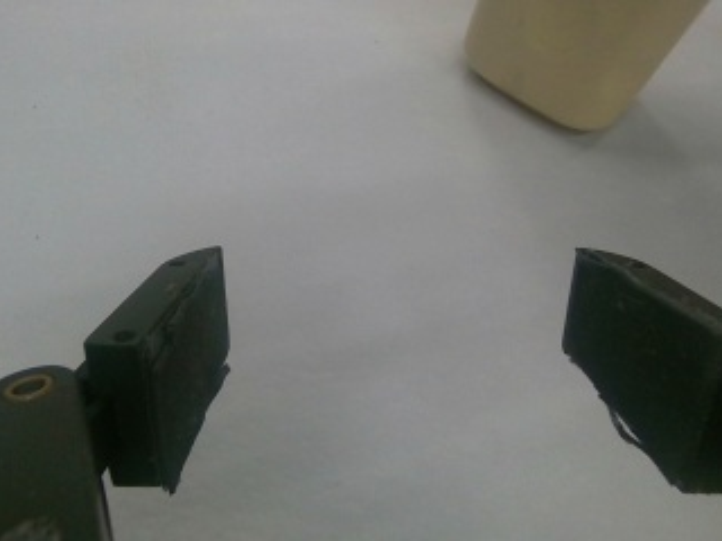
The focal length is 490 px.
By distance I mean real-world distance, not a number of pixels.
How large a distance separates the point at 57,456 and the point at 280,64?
0.688 feet

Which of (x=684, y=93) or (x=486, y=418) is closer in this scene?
(x=486, y=418)

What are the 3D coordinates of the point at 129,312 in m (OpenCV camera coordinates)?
(-0.034, 0.006, 0.072)

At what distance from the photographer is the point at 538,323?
17.1 centimetres

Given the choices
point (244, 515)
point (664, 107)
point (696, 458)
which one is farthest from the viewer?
point (664, 107)

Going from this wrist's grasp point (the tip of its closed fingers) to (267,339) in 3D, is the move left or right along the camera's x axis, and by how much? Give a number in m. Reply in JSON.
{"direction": "left", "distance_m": 0.036}

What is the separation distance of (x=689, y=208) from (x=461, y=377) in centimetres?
14.5

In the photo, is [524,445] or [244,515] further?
[524,445]

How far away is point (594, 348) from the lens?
9.3 cm

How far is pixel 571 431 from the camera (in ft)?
0.495

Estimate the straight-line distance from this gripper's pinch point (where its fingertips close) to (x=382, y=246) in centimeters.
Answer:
6.7

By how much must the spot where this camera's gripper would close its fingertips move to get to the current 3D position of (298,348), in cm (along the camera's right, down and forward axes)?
(-2.6, 2.2, 3.8)

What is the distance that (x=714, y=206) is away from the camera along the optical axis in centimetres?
22.3

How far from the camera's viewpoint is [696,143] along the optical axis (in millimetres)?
249

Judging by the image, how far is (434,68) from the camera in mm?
246

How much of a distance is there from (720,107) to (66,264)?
32.7 cm

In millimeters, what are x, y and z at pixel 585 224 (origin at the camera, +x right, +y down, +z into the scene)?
(92, -19, 203)

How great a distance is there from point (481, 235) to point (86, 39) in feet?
0.628

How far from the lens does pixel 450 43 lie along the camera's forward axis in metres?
0.261

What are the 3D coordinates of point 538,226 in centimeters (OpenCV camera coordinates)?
(7.0, -1.8, 19.7)

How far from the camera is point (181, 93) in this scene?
204 millimetres

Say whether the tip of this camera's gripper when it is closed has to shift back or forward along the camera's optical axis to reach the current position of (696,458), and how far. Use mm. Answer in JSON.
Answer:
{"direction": "back", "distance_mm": 41}

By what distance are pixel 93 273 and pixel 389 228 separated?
0.101 meters

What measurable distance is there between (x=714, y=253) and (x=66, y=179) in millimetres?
255

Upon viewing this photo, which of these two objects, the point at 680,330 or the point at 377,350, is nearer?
the point at 680,330

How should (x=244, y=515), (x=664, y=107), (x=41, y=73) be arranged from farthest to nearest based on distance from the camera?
(x=664, y=107) → (x=41, y=73) → (x=244, y=515)

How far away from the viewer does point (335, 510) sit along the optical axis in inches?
4.99
